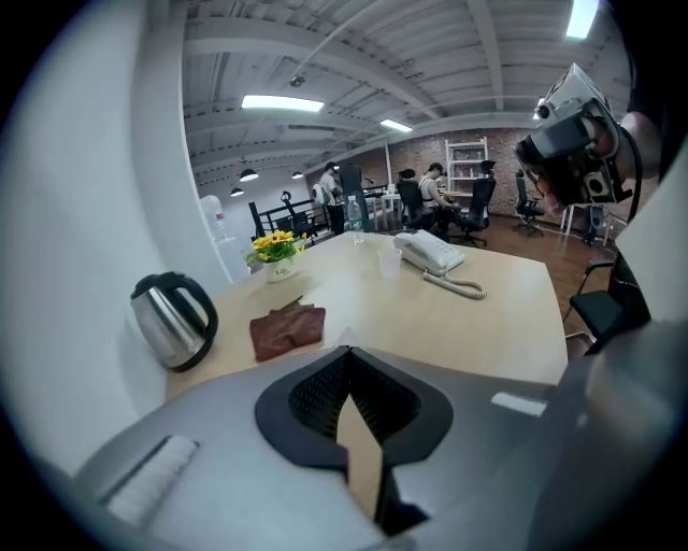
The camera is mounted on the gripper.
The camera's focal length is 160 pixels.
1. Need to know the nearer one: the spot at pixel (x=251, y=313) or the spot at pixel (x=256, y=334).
the spot at pixel (x=256, y=334)
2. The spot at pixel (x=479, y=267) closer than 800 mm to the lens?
yes
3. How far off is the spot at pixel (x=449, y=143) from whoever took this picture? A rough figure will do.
3200 mm
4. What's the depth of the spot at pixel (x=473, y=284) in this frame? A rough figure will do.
356 mm
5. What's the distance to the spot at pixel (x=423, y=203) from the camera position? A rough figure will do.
2235 mm
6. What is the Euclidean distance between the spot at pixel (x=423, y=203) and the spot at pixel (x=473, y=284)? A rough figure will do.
2320 mm
